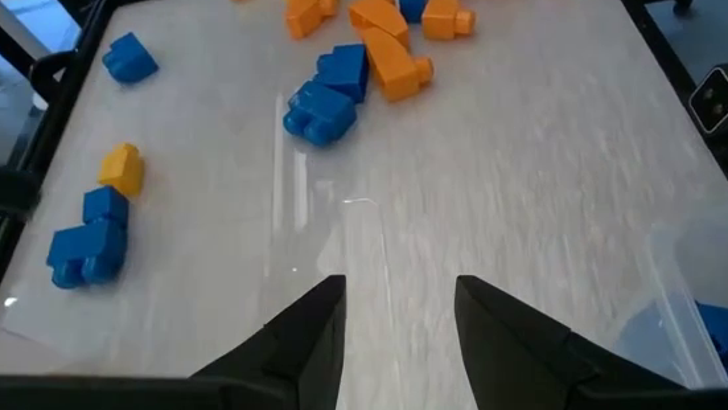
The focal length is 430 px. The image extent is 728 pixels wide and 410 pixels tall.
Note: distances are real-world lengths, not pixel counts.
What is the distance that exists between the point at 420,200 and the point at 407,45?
0.212 meters

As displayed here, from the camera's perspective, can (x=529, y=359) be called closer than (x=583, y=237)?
Yes

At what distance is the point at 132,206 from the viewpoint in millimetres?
471

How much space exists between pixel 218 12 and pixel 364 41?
0.904 feet

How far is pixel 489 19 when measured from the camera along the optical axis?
532 millimetres

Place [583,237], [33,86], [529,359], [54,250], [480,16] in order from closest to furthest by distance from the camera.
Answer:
[529,359]
[583,237]
[54,250]
[480,16]
[33,86]

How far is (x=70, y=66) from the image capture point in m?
0.612

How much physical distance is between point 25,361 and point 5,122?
230.5cm

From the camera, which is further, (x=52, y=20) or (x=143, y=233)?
(x=52, y=20)

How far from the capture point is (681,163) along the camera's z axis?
38.7cm

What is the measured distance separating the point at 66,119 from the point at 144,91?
115 mm

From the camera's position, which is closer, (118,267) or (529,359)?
(529,359)

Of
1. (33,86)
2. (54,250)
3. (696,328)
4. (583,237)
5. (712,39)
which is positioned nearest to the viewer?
(696,328)

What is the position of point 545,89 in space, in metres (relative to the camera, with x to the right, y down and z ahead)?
(0.190, -0.121, 0.459)

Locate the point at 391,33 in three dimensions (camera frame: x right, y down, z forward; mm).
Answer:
(32, -198, 503)

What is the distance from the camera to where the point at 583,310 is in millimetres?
335

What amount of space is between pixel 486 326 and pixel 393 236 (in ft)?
1.030

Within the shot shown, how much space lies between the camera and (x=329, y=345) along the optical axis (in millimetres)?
78

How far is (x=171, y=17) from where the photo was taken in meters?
0.661

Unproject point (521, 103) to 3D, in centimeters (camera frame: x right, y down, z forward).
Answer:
(16.3, -10.5, 45.4)

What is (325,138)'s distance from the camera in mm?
453

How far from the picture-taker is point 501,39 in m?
0.510

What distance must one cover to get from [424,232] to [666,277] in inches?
8.46
